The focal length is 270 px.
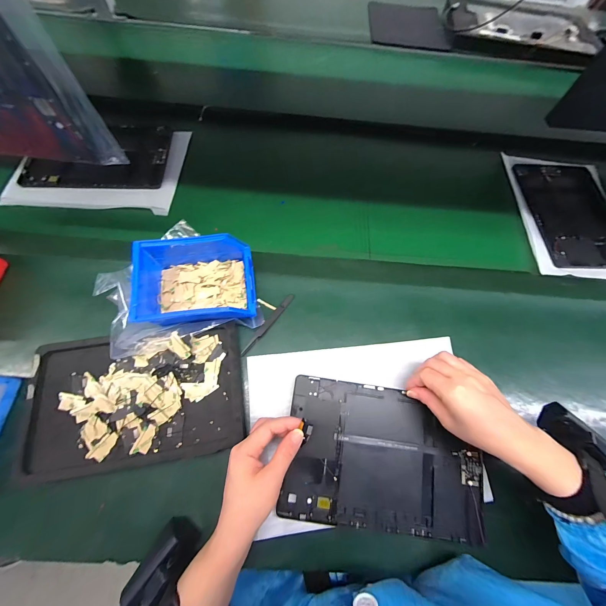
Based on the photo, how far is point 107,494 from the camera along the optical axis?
31.1 centimetres

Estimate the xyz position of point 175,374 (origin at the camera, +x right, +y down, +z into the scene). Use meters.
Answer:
(-0.166, 0.092, 0.347)

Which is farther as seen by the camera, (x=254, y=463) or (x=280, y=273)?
(x=280, y=273)

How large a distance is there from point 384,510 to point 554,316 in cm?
37.7

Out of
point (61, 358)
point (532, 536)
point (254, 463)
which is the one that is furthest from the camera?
point (61, 358)

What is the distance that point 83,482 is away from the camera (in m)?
0.312

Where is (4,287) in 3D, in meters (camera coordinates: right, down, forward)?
(-0.487, -0.025, 0.434)

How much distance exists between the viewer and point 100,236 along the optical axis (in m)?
0.450

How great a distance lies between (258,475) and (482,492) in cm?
26.5

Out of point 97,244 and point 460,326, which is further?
point 97,244

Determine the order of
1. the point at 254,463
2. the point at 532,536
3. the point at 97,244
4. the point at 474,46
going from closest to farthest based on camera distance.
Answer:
the point at 254,463, the point at 532,536, the point at 97,244, the point at 474,46

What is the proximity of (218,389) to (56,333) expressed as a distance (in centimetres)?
32.1

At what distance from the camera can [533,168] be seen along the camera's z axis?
0.549 m

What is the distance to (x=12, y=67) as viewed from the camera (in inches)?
7.95

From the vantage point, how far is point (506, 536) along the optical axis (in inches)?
11.89

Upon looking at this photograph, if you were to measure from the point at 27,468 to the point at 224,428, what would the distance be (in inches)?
9.26

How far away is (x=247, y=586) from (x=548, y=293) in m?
0.616

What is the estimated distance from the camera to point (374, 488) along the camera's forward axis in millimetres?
316

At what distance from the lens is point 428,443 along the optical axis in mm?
330

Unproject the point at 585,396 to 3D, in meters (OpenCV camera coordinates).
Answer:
(0.393, 0.130, 0.371)

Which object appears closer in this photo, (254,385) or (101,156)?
(101,156)

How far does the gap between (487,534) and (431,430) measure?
11.6cm

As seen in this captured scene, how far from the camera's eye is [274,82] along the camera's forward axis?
73.8 centimetres
